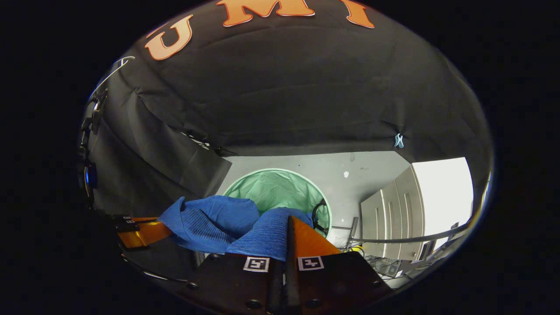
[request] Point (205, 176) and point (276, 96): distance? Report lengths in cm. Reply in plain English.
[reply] Taking depth into account, point (205, 176) and point (276, 96) are 86.7cm apart.
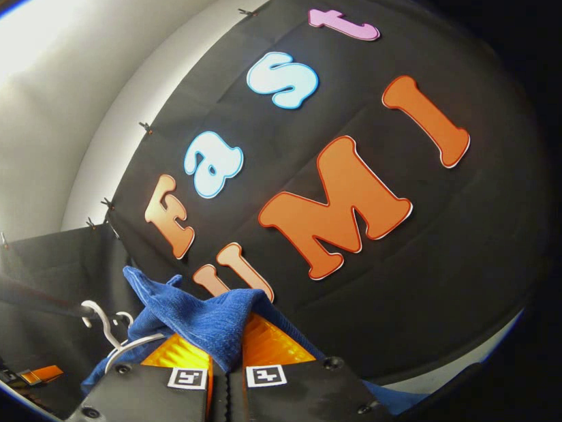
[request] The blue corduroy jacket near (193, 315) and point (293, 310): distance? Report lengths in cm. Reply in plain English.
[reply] Taking depth into account, the blue corduroy jacket near (193, 315) and point (293, 310) are 67.8cm apart.
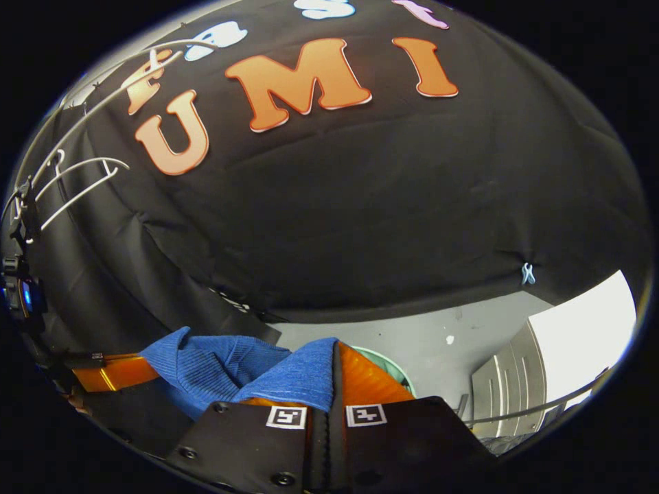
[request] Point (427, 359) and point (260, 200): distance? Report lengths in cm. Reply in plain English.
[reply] Taking depth into account, point (427, 359) and point (260, 200) are 122.4cm apart.
